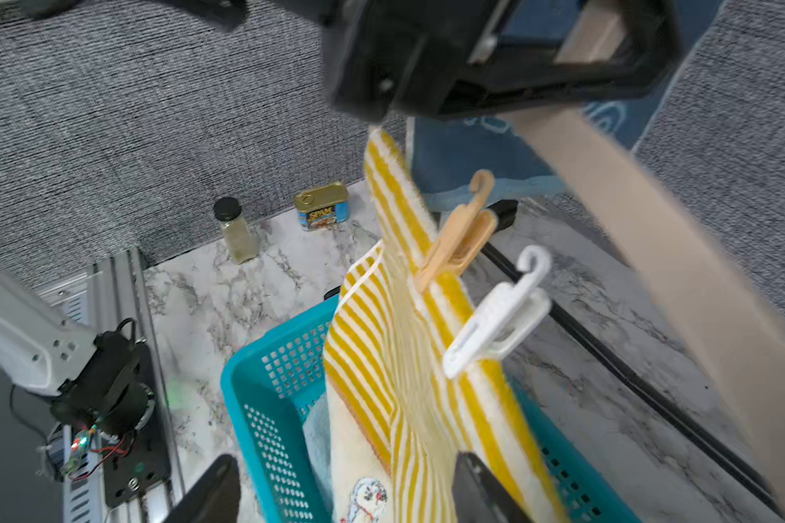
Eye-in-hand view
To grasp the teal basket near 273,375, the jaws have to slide left.
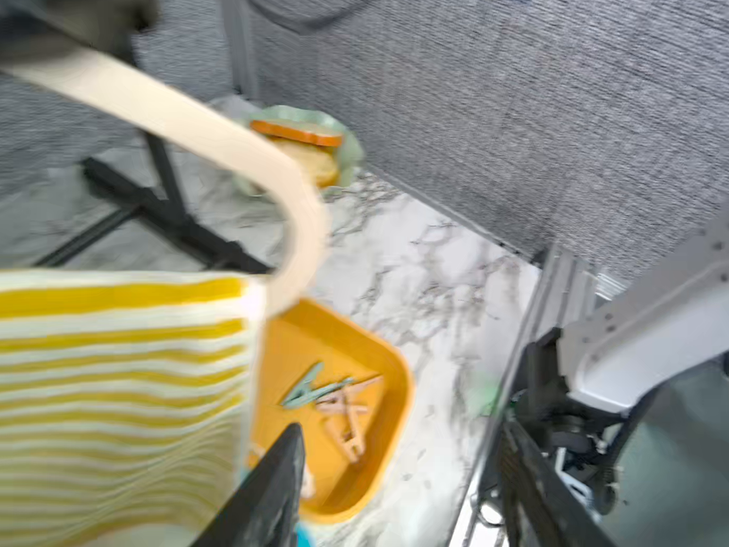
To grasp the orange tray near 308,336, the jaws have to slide left.
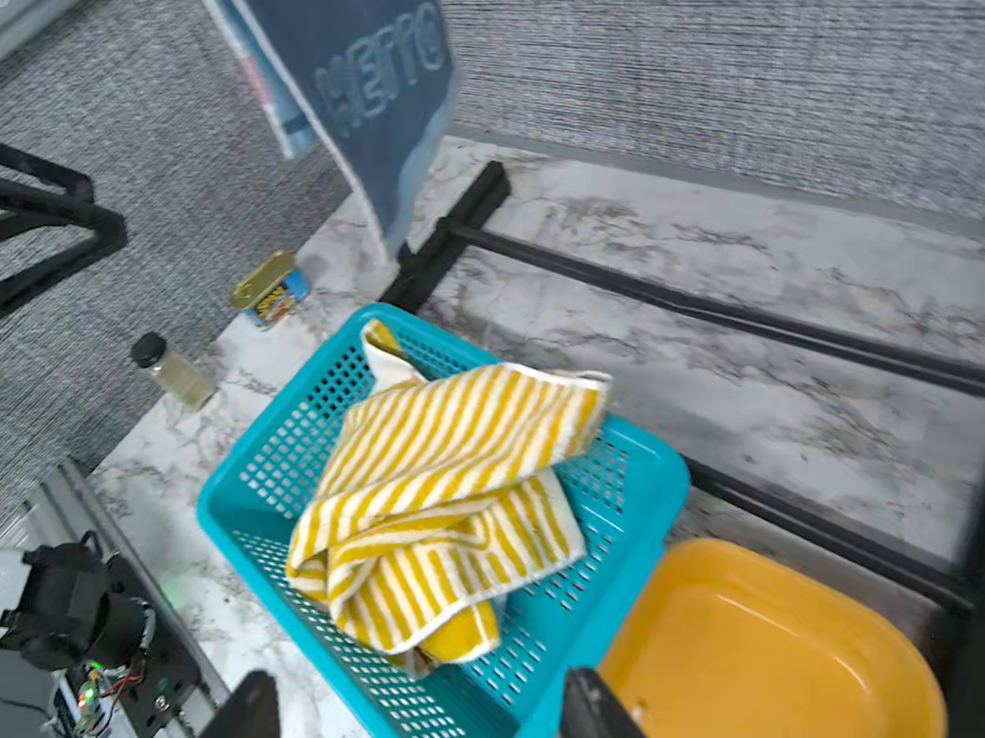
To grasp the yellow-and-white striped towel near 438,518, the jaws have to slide right.
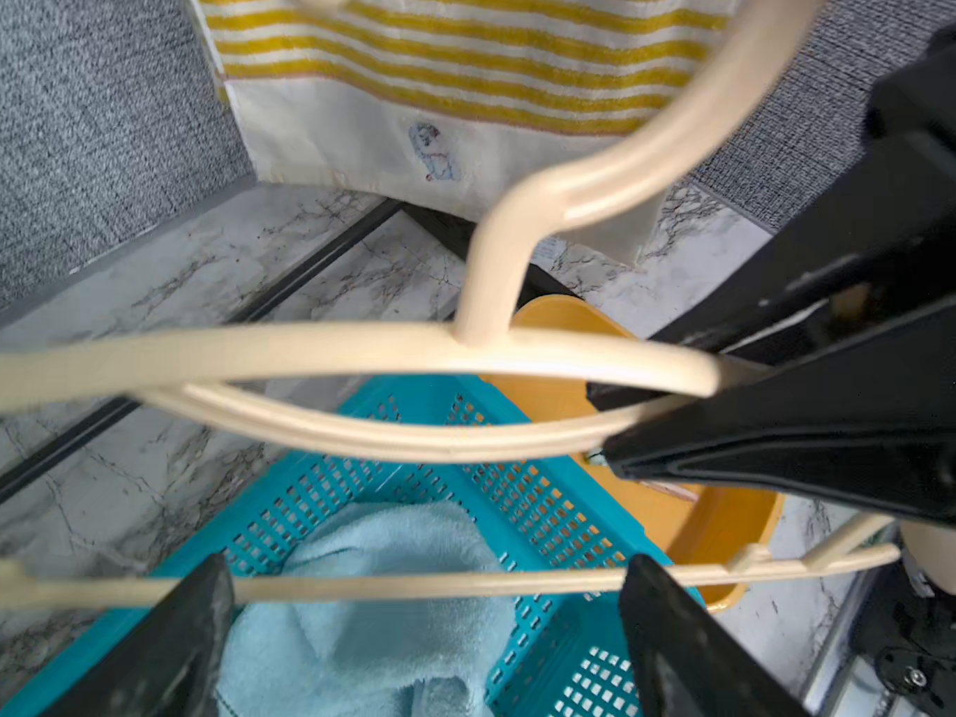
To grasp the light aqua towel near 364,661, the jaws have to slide left.
